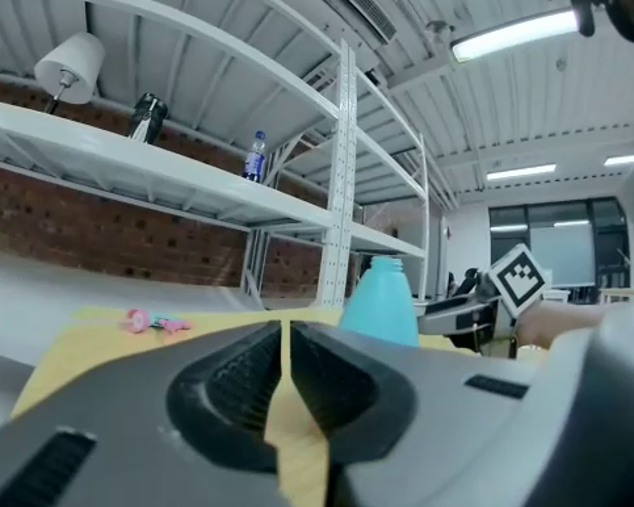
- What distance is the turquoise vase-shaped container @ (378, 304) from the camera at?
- About 14.8 cm
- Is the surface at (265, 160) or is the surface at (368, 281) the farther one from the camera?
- The surface at (265, 160)
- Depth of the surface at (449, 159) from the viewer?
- About 286.9 cm
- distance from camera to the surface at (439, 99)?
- About 178.3 cm
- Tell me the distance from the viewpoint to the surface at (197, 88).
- About 51.3 cm
